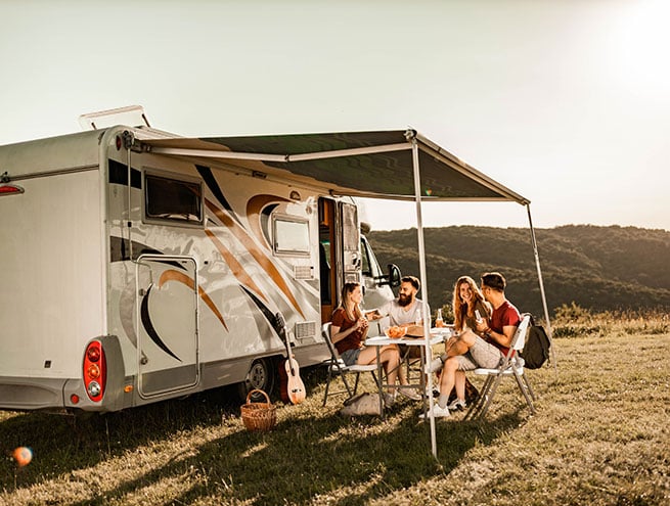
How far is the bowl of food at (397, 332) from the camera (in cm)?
573.4
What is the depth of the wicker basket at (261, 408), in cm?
546.5
